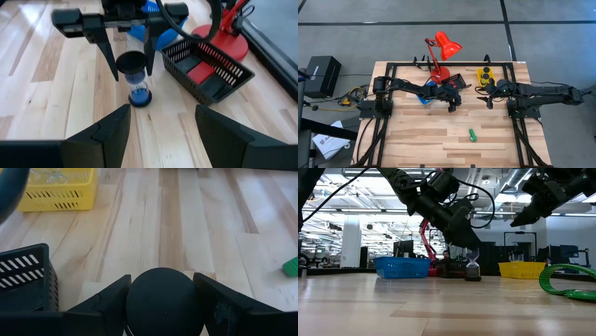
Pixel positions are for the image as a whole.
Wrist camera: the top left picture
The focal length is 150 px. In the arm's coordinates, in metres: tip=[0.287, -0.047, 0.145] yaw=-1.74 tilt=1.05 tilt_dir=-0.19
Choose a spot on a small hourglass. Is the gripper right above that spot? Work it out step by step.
Small hourglass: at (135, 81)
Going straight down, the gripper lands at: (152, 163)
Offset right in the image ≈ -0.028 m
Offset up in the image ≈ 0.096 m
Image right, in the arm's axes = (cos(yaw), sin(yaw)) = (cos(-1.74), sin(-1.74)) = (-0.168, -0.986)
Image up, in the arm's axes = (-sin(yaw), cos(yaw)) = (0.986, -0.168)
Move = offset right × image right + offset up × image up = -0.028 × (-0.168, -0.986) + 0.096 × (0.986, -0.168) = (0.099, 0.011) m
Target = tip + move = (0.287, -0.047) + (0.099, 0.011) = (0.386, -0.036) m
Distance to move = √(0.099² + 0.011²) = 0.100 m
Lined up (within 0.02 m)? 0.100 ≥ 0.02, so no
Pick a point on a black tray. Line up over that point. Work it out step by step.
Black tray: at (205, 75)
Going straight down, the gripper lands at: (152, 163)
Offset right in the image ≈ 0.111 m
Offset up in the image ≈ 0.164 m
Image right, in the arm's axes = (cos(yaw), sin(yaw)) = (cos(-1.74), sin(-1.74)) = (-0.168, -0.986)
Image up, in the arm's axes = (-sin(yaw), cos(yaw)) = (0.986, -0.168)
Move = offset right × image right + offset up × image up = 0.111 × (-0.168, -0.986) + 0.164 × (0.986, -0.168) = (0.143, -0.137) m
Target = tip + move = (0.287, -0.047) + (0.143, -0.137) = (0.430, -0.184) m
Distance to move = √(0.143² + (-0.137)²) = 0.198 m
Lined up before the move (within 0.02 m)? 0.198 ≥ 0.02, so no
